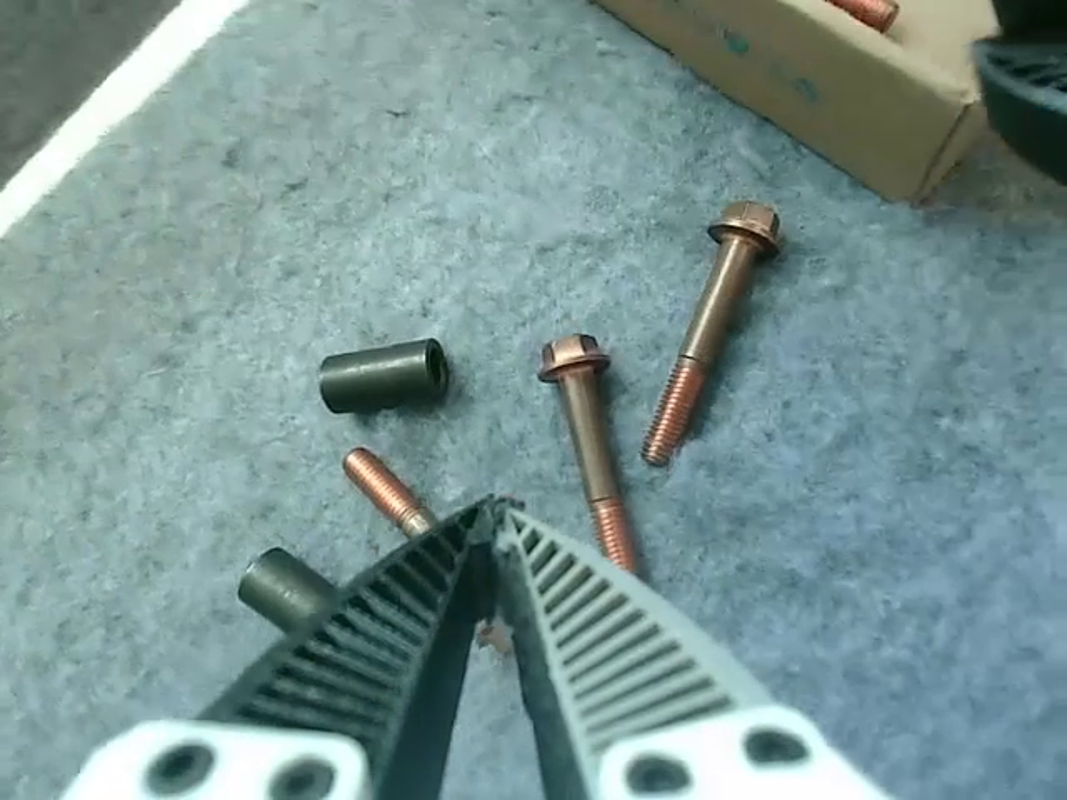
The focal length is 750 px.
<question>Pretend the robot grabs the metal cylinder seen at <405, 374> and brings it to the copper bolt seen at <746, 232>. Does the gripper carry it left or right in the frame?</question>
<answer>Right</answer>
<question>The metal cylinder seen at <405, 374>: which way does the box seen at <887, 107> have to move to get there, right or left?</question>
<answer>Left</answer>
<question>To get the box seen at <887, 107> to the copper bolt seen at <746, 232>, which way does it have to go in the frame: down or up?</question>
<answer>Down</answer>
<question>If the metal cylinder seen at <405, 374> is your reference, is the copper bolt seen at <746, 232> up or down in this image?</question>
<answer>Up</answer>
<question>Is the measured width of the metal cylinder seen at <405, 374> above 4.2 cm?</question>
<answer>No</answer>
